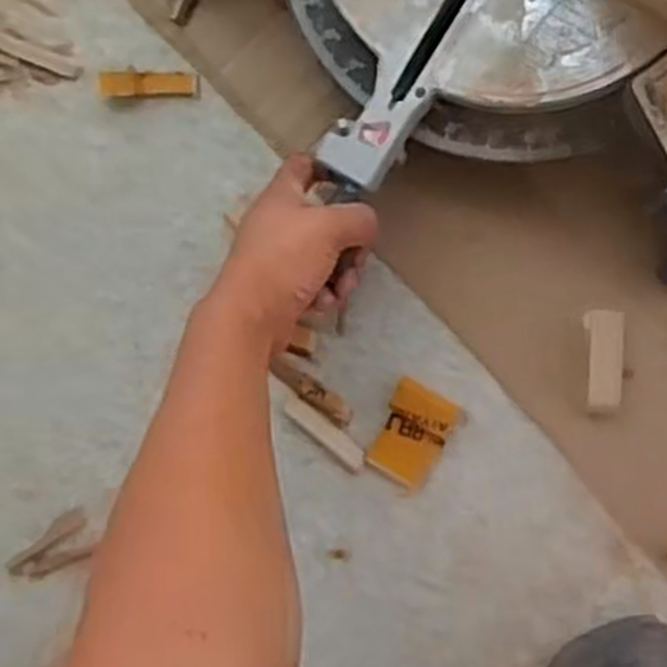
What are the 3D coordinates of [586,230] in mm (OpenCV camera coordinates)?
(168, -68, 613)

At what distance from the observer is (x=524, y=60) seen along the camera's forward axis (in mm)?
553

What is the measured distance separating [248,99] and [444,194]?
157 mm

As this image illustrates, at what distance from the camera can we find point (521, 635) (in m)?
0.647

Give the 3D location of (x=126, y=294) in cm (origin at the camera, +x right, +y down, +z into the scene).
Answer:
(-14.4, -2.9, 71.4)

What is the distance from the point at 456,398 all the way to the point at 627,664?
200mm

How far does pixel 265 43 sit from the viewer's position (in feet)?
2.207

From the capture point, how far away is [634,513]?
625 mm

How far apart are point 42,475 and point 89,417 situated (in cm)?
5.5

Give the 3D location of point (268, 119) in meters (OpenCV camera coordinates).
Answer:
(-0.044, -0.150, 0.674)

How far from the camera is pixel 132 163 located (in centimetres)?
69.8

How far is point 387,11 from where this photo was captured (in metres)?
0.571

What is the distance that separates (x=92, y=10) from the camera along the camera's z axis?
0.695 metres

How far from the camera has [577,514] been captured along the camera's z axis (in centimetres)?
64.1

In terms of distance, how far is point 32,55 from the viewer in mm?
705

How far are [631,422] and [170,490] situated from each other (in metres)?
0.336

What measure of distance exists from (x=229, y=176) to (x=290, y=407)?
16.7cm

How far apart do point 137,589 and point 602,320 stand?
0.346 m
